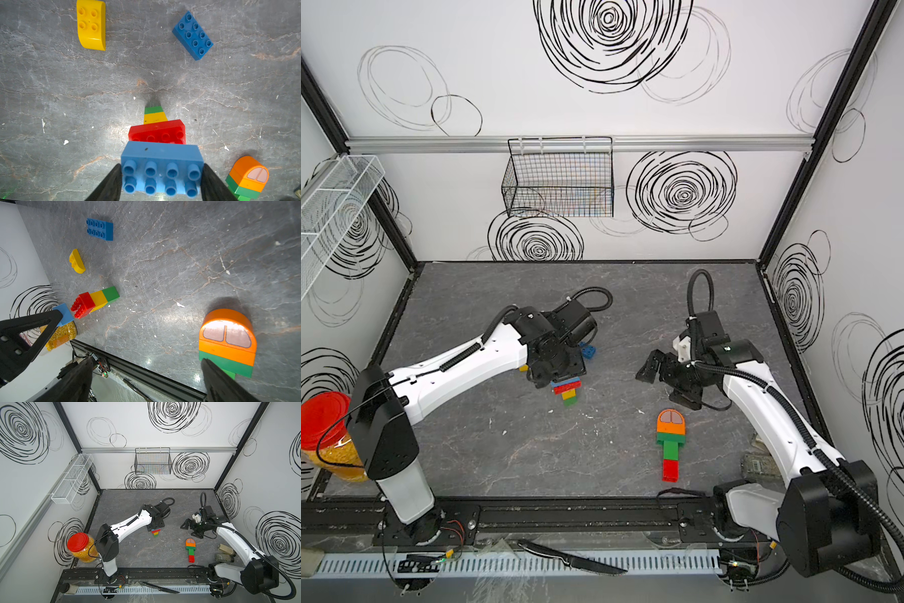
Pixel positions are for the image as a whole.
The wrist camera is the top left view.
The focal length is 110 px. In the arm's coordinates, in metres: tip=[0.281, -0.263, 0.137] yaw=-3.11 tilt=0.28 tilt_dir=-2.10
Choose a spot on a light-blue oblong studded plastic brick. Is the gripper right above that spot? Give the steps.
Light-blue oblong studded plastic brick: at (160, 153)
Spot straight below the gripper: (161, 168)
Gap right in the image ≈ -0.002 m
Gap up in the image ≈ 0.015 m
Image right, in the arm's axes = (cos(yaw), sin(yaw)) = (cos(-3.11), sin(-3.11)) = (-1.000, -0.032)
Image up, in the arm's axes = (-sin(yaw), cos(yaw)) = (0.032, -1.000)
Move = gap right · image right + gap up · image up = -0.002 · (-1.000, -0.032) + 0.015 · (0.032, -1.000) = (0.002, -0.015) m
New position = tip + move = (0.281, -0.263) + (0.002, -0.015) = (0.283, -0.278) m
Distance to move = √(0.002² + (-0.015)²) = 0.015 m
Lined up (within 0.02 m)? 0.015 < 0.02, so yes
